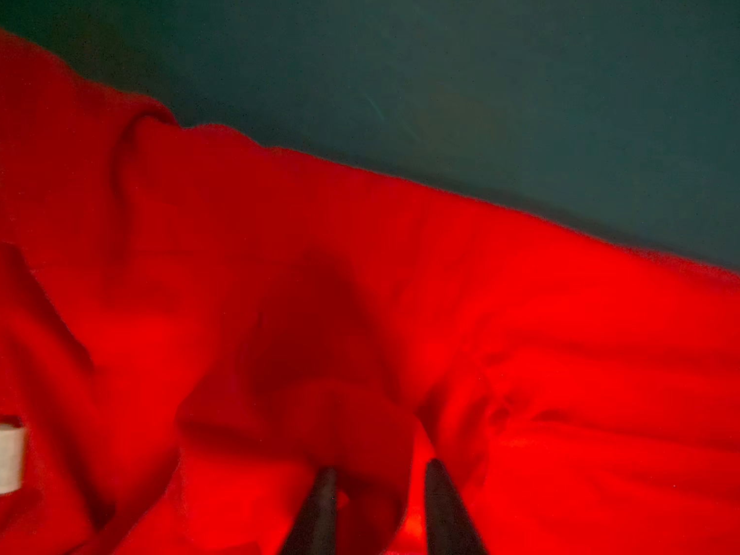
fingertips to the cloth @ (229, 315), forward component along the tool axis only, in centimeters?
5.4
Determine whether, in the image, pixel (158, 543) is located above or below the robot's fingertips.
below
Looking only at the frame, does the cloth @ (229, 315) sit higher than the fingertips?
yes
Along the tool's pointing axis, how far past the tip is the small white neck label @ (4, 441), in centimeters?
2.9
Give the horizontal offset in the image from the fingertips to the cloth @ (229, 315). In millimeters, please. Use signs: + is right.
-60
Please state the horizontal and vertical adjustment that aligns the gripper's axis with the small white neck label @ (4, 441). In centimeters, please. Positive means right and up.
(-14.8, -2.8)
